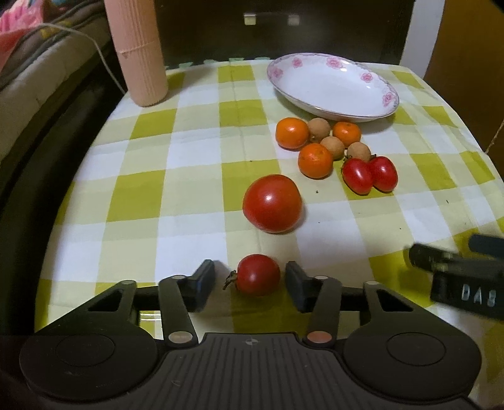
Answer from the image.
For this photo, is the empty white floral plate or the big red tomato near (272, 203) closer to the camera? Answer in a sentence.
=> It looks like the big red tomato is nearer.
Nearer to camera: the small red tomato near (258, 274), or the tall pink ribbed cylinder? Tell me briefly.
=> The small red tomato.
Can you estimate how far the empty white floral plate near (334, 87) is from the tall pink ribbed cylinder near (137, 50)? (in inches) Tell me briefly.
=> Best guess: 10.4 in.
